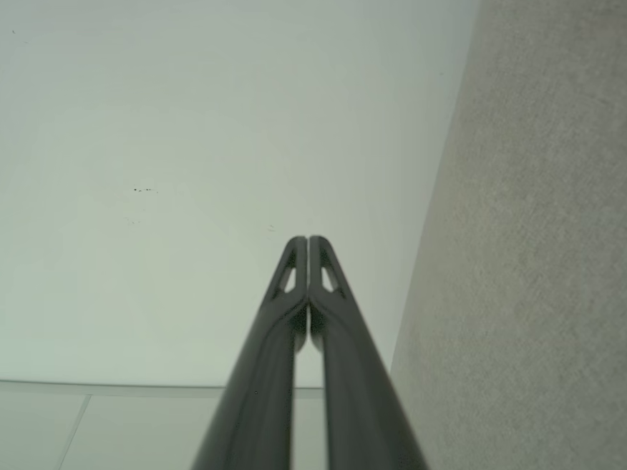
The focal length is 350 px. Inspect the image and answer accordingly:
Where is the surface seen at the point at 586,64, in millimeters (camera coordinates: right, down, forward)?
(140, -88, 175)

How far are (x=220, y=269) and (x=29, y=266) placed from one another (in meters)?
0.405

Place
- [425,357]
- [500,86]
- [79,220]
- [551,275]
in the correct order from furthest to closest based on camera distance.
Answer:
[79,220] > [425,357] > [500,86] > [551,275]

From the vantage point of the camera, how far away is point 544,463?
0.213 metres

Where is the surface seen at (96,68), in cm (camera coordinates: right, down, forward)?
(-34.7, -26.8, 53.6)

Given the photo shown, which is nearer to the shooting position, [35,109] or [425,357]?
[425,357]

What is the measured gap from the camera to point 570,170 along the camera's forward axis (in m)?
0.188

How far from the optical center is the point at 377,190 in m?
0.658

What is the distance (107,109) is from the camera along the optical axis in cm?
56.1

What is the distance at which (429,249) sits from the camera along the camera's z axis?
42.2 centimetres

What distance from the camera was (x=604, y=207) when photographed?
0.550 ft

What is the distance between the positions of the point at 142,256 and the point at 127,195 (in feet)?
0.442

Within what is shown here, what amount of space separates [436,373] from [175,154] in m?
0.522

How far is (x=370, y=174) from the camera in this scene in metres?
0.637

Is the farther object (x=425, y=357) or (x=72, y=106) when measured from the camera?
(x=72, y=106)

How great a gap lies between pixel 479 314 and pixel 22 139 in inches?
28.69

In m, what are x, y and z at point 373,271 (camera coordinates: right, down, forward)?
(0.125, 0.074, 0.729)

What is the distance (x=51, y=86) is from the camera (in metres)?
0.538

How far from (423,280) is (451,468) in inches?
7.79

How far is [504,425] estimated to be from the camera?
254 mm

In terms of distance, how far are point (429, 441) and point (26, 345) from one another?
0.929 meters

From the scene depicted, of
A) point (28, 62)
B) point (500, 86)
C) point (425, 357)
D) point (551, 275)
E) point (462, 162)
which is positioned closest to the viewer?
point (551, 275)

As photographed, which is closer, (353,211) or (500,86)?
(500,86)
